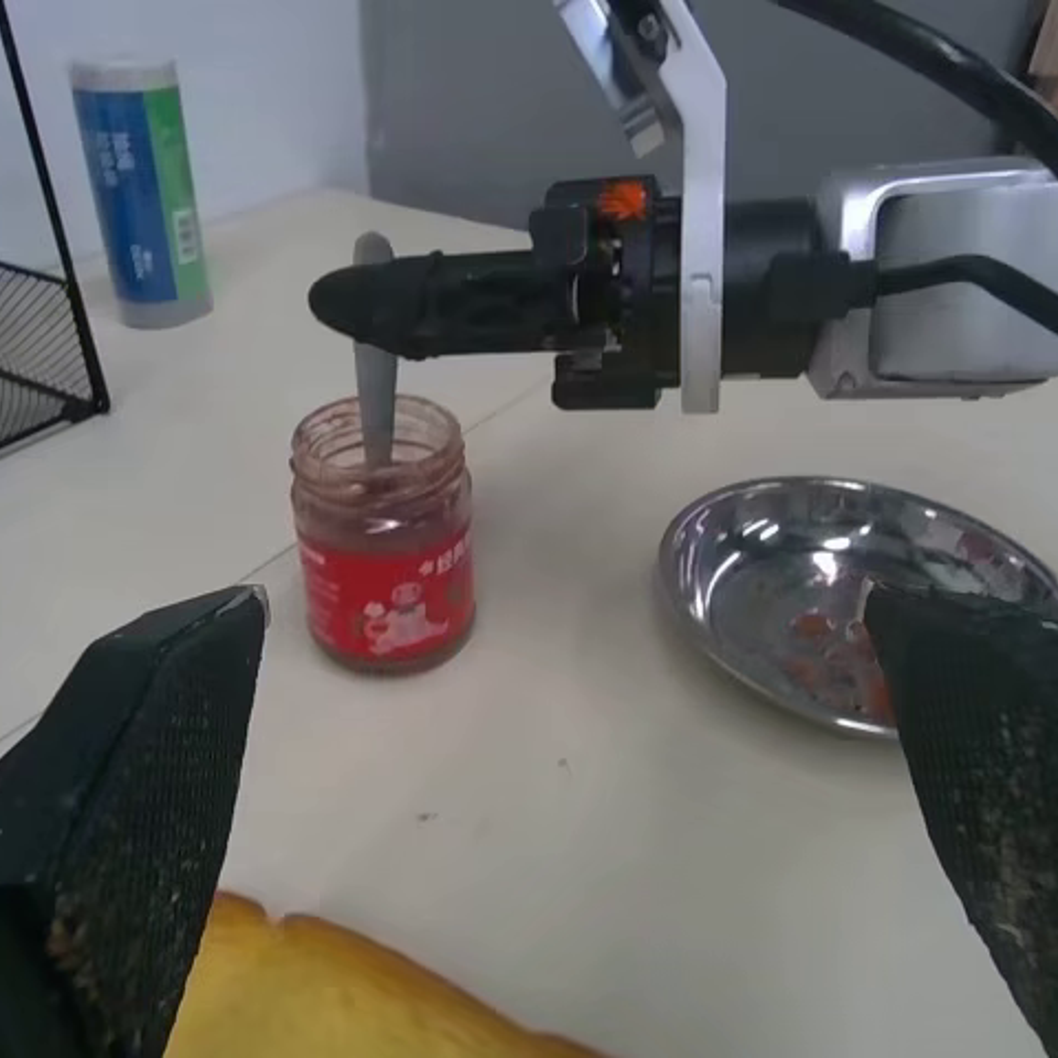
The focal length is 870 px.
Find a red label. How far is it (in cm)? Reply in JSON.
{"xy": [386, 600], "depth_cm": 26.6}
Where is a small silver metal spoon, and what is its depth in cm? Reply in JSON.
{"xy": [378, 384], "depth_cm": 25.9}
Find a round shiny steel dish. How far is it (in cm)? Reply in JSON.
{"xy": [847, 596], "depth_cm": 32.0}
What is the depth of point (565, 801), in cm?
24.9
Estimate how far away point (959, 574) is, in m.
0.31
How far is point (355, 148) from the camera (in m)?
0.83
